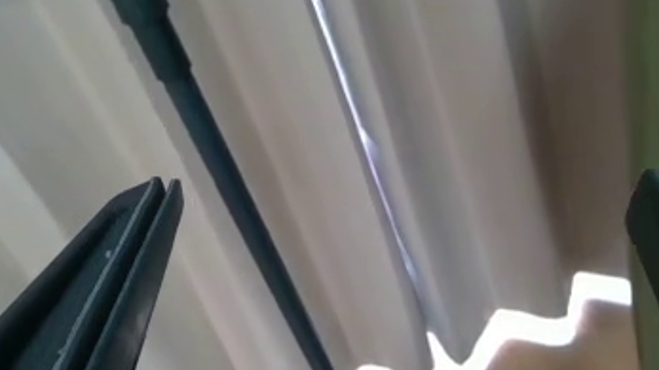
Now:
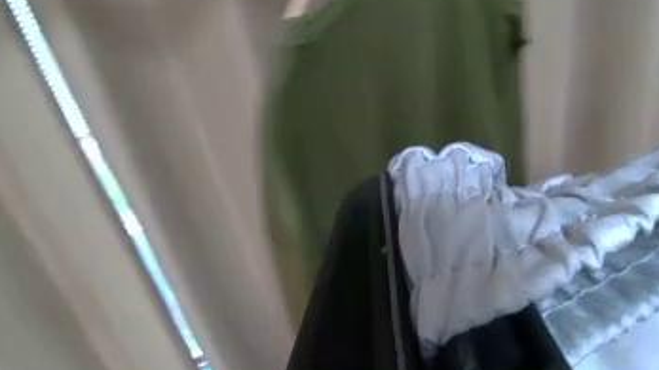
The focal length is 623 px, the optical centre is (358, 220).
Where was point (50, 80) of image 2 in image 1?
out of view
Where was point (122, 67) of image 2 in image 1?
out of view
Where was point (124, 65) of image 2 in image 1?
out of view
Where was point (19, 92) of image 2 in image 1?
out of view
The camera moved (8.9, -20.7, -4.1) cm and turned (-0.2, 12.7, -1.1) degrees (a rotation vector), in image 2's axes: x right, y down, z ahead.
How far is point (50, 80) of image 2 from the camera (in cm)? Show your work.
Match in image 1: out of view, so can't triangulate
Estimated depth ≈ 54.5 cm
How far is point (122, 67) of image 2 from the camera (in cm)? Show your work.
Match in image 1: out of view, so can't triangulate
Estimated depth ≈ 57.1 cm
